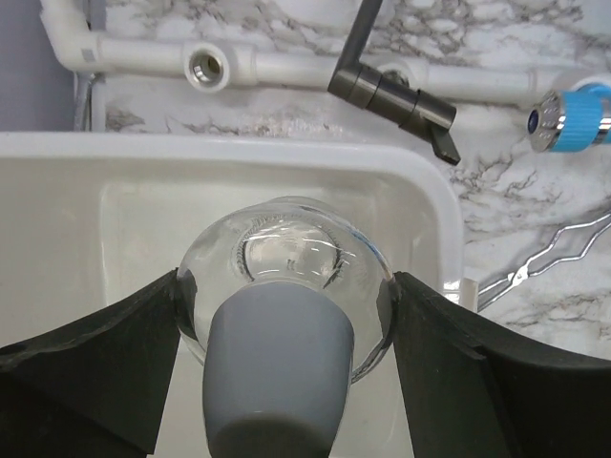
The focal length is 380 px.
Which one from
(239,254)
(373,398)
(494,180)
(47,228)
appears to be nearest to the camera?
(239,254)

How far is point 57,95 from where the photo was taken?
0.370 meters

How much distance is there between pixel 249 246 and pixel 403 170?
0.293ft

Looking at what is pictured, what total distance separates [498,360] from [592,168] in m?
0.363

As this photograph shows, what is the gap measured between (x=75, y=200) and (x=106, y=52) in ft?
0.444

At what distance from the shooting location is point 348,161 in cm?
18.0

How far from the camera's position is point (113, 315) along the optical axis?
9.6 centimetres

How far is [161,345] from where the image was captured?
0.389 ft

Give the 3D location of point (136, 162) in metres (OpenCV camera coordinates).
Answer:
(-0.088, -0.037, 0.192)

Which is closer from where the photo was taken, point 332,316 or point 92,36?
point 332,316

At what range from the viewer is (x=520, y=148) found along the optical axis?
34.0 centimetres

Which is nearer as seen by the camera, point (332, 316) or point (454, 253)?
point (332, 316)

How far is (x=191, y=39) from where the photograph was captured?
348 millimetres

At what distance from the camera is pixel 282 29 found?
0.340m

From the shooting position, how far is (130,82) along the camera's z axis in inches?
14.15

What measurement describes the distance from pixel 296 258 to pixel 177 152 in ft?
0.311

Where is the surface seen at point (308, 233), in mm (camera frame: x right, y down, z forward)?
(0, 0, 134)

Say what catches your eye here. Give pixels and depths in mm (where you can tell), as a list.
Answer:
- clear glass flask [286, 258]
- tub [239, 157]: 182 mm
- matt grey stopper [277, 363]: 96 mm
